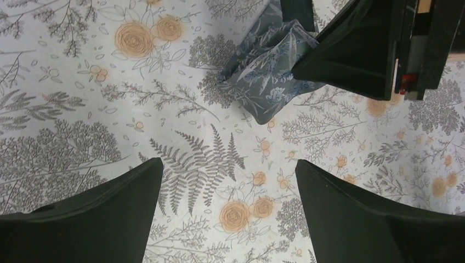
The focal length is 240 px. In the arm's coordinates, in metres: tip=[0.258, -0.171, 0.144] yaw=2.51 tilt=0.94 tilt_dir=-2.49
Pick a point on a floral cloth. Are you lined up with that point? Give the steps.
Floral cloth: at (113, 101)
Going straight down, the gripper lands at: (190, 151)
Offset right in the image ≈ -0.082 m
Offset up in the image ≈ 0.055 m
Image right, in the arm's axes = (cos(yaw), sin(yaw)) = (cos(2.51), sin(2.51)) = (-0.807, 0.590)
Image up, in the arm's axes = (-sin(yaw), cos(yaw)) = (-0.590, -0.807)
Move = offset right × image right + offset up × image up = -0.082 × (-0.807, 0.590) + 0.055 × (-0.590, -0.807) = (0.034, -0.093) m
New position = tip + move = (0.258, -0.171) + (0.034, -0.093) = (0.292, -0.264) m
Distance to move = √(0.034² + (-0.093)²) = 0.099 m
Lined up (within 0.02 m)? 0.099 ≥ 0.02, so no
